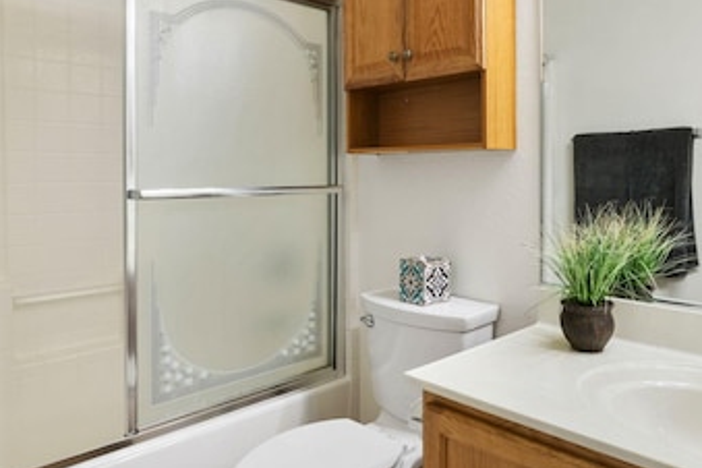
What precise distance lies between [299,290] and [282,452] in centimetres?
69

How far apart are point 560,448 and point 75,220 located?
2014 mm

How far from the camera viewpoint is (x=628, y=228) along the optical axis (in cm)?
134

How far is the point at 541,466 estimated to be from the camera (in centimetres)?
94

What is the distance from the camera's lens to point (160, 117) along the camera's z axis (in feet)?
5.58

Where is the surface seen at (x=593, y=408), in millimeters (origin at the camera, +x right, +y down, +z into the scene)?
(421, 300, 981)

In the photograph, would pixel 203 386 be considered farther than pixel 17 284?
No

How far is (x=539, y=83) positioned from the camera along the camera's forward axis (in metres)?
1.53

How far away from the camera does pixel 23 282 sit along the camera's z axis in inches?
88.8

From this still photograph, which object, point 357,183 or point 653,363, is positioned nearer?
point 653,363

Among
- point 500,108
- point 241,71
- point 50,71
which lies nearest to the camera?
point 500,108

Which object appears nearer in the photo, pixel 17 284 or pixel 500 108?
pixel 500 108

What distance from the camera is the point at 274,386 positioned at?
203cm

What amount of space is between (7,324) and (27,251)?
0.26 m

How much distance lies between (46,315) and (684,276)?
216cm

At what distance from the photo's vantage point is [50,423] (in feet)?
7.63

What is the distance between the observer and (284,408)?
6.59 feet

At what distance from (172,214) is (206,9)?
0.63 m

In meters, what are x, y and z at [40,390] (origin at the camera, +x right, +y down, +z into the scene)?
(-1.13, 0.56, 2.30)

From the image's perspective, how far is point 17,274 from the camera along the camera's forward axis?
224cm

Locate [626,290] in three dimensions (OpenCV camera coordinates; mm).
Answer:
(677, 138, 1362)

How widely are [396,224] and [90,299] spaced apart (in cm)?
125

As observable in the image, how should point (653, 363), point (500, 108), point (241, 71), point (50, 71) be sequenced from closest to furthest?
point (653, 363), point (500, 108), point (241, 71), point (50, 71)
